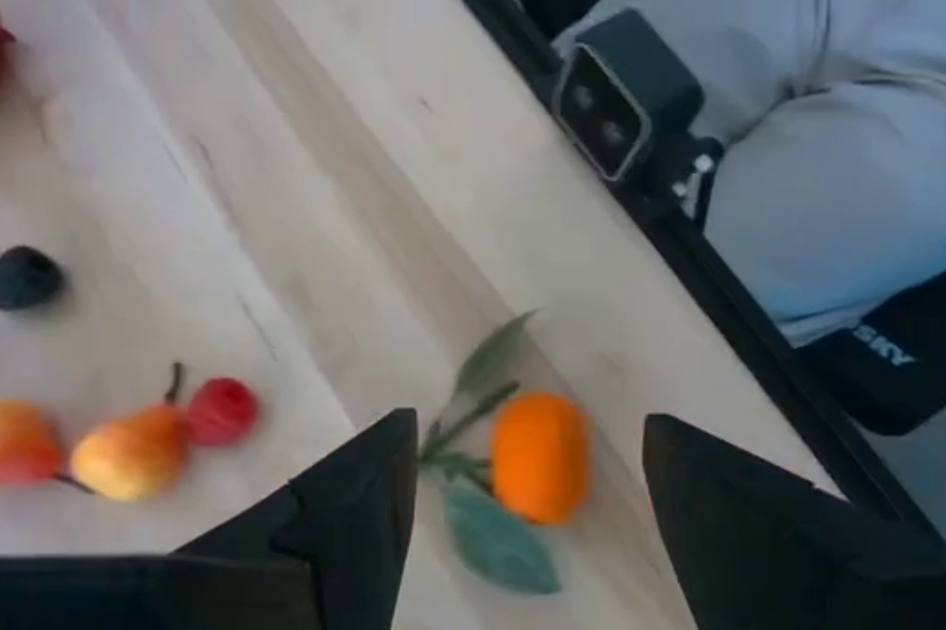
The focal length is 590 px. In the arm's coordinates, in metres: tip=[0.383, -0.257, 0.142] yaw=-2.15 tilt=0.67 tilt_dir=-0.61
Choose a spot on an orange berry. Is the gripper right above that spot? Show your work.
Orange berry: pixel (539, 446)
Where the gripper would land: (505, 476)
Error right in the picture ~ 0.011 m
Error up in the picture ~ 0.008 m
Picture right, in the arm's axes = (cos(yaw), sin(yaw)) = (cos(-2.15), sin(-2.15)) = (-0.547, -0.837)
Picture up, in the arm's axes = (-sin(yaw), cos(yaw)) = (0.837, -0.547)
Move = error right * picture right + error up * picture up = 0.011 * (-0.547, -0.837) + 0.008 * (0.837, -0.547) = (0.001, -0.014) m
Target = tip + move = (0.383, -0.257) + (0.001, -0.014) = (0.384, -0.271) m
Length of the move = sqrt(0.001**2 + (-0.014)**2) = 0.014 m
Lined up (within 0.02 m)? 0.014 < 0.02, so yes
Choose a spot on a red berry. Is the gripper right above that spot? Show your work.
Red berry: pixel (223, 408)
Where the gripper would land: (505, 476)
Error right in the picture ~ -0.098 m
Error up in the picture ~ 0.024 m
Picture right, in the arm's axes = (cos(yaw), sin(yaw)) = (cos(-2.15), sin(-2.15)) = (-0.547, -0.837)
Picture up, in the arm's axes = (-sin(yaw), cos(yaw)) = (0.837, -0.547)
Move = error right * picture right + error up * picture up = -0.098 * (-0.547, -0.837) + 0.024 * (0.837, -0.547) = (0.074, 0.069) m
Target = tip + move = (0.383, -0.257) + (0.074, 0.069) = (0.457, -0.188) m
Length of the move = sqrt(0.074**2 + 0.069**2) = 0.101 m
Lined up (within 0.02 m)? 0.101 >= 0.02, so no
